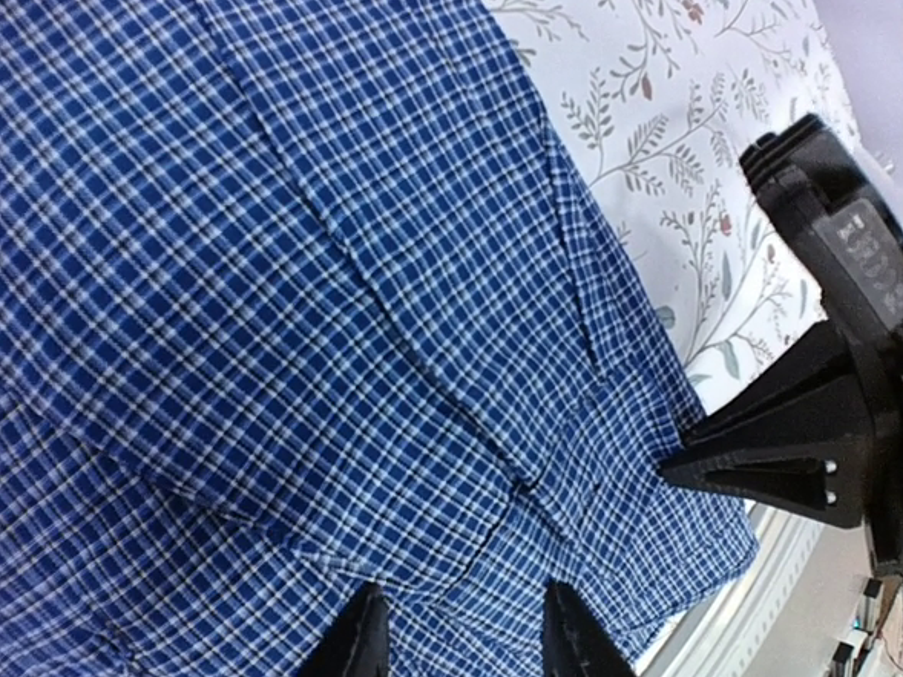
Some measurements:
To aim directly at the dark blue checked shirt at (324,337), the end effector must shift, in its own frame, up.
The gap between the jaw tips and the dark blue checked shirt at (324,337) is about 6.7 cm.
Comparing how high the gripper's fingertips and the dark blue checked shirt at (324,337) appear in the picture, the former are lower.
